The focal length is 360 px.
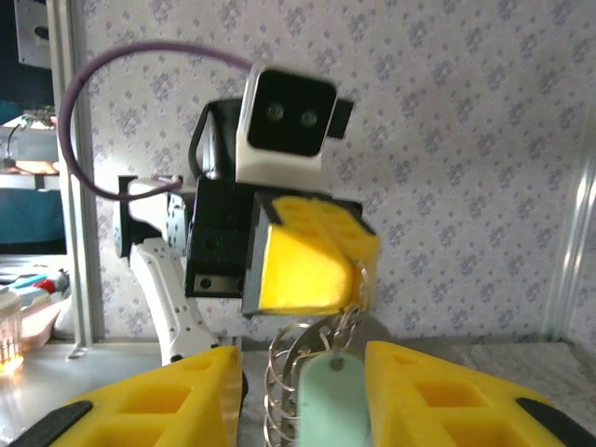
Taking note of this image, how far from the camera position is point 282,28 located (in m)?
0.65

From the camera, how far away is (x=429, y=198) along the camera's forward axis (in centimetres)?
75.1

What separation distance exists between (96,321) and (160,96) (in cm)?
45.0

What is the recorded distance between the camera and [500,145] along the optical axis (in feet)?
2.45

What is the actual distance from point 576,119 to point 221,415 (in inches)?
37.10

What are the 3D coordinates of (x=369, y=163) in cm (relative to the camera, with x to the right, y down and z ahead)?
(13.8, -12.0, 72.0)

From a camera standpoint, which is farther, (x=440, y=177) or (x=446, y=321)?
(x=446, y=321)

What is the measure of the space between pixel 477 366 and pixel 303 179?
25.93 inches

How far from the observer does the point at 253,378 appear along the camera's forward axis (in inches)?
24.53

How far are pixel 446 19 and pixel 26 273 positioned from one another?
116.8 centimetres

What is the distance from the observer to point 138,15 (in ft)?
2.03

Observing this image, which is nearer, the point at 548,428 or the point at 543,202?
the point at 548,428

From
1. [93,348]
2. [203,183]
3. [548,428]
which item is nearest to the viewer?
[548,428]

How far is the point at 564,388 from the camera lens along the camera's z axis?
2.081 ft

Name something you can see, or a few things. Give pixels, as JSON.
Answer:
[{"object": "keyring", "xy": [285, 371]}, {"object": "keys", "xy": [331, 408]}]

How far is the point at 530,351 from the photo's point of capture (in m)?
0.75

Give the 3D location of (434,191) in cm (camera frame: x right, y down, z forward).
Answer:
(27.9, -6.7, 74.9)

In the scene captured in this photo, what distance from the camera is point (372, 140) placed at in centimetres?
71.3
